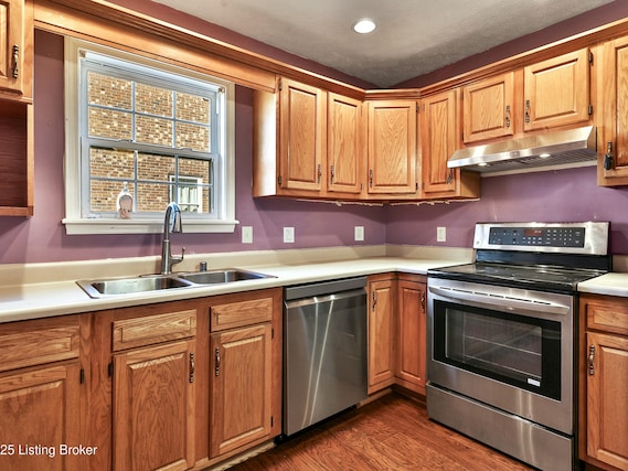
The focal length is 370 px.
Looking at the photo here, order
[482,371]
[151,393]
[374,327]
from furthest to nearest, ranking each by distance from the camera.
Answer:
[374,327], [482,371], [151,393]

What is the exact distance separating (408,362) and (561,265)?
3.79 ft

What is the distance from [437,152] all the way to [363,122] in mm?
617

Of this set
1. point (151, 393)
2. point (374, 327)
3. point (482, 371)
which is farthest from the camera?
point (374, 327)

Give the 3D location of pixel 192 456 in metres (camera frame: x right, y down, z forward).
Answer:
(-0.56, 1.02, 1.75)

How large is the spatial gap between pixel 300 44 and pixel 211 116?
33.7 inches

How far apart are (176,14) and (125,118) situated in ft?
2.37

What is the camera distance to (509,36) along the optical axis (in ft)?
8.49

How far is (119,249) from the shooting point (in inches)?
85.5

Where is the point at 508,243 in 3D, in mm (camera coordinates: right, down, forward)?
(1357, 54, 2564)

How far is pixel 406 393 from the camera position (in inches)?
105

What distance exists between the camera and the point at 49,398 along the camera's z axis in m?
1.41

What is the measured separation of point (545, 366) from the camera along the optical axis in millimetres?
1827

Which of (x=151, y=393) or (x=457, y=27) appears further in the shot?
(x=457, y=27)

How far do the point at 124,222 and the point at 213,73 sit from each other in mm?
1001

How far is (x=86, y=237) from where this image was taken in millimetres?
2067

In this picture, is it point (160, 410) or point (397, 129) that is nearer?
point (160, 410)

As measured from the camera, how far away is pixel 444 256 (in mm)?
3053

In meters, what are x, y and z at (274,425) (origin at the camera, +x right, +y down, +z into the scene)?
(-0.21, 1.02, 2.03)

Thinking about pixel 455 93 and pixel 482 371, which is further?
pixel 455 93

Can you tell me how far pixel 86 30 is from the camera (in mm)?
1813

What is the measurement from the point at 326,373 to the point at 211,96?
1.96 meters

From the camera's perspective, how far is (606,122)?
195 centimetres
